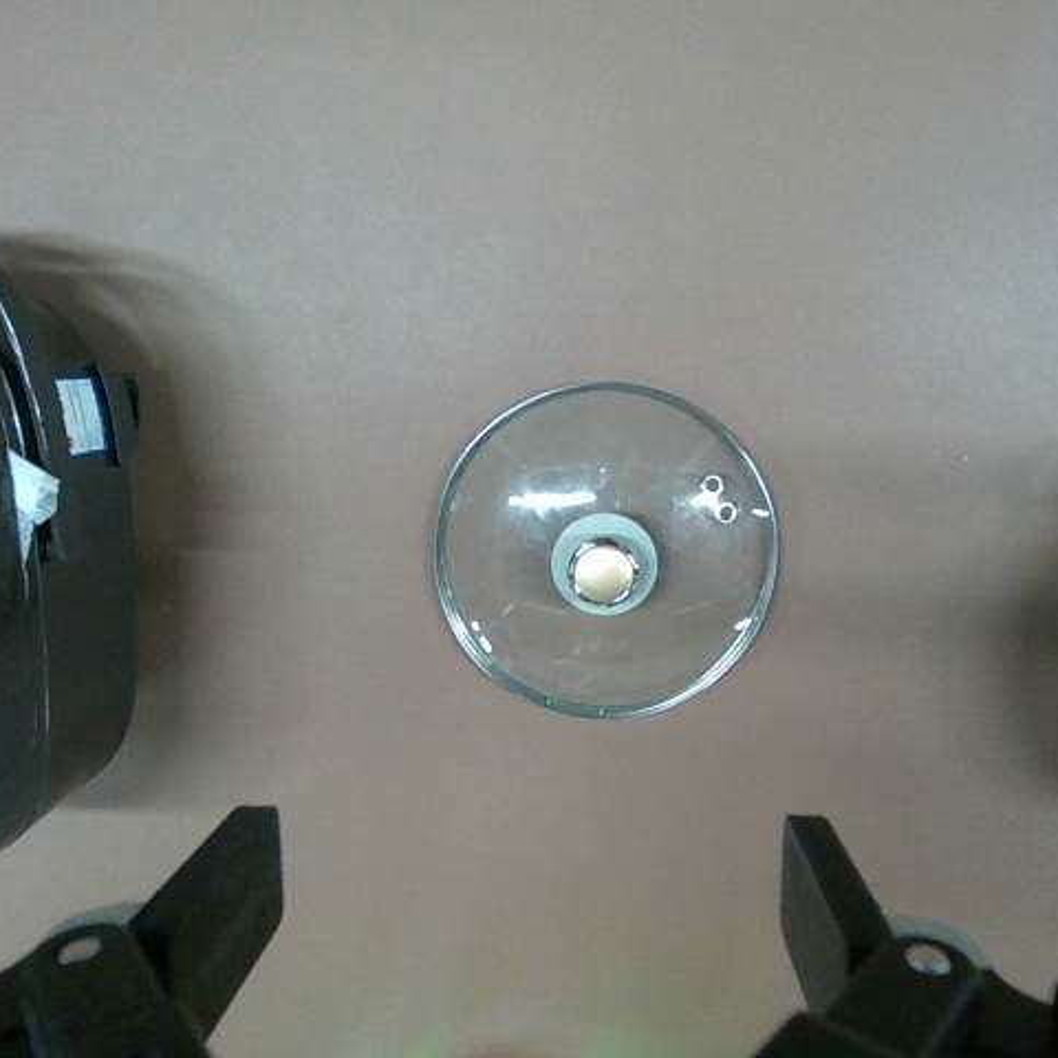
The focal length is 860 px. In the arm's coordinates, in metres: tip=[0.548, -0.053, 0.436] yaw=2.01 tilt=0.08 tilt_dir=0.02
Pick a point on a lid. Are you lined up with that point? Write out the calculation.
Lid: at (609, 576)
Spot straight below the gripper: (591, 534)
Gap right in the image ≈ 0.010 m
Gap up in the image ≈ -0.025 m
Image right, in the arm's axes = (cos(yaw), sin(yaw)) = (cos(2.01), sin(2.01)) = (-0.425, 0.905)
Image up, in the arm's axes = (-sin(yaw), cos(yaw)) = (-0.905, -0.425)
Move = gap right × image right + gap up × image up = 0.010 × (-0.425, 0.905) + (-0.025) × (-0.905, -0.425) = (0.018, 0.020) m
Target = tip + move = (0.548, -0.053) + (0.018, 0.020) = (0.566, -0.033) m
Distance to move = √(0.018² + 0.020²) = 0.027 m
Lined up (within 0.02 m)? 0.027 ≥ 0.02, so no
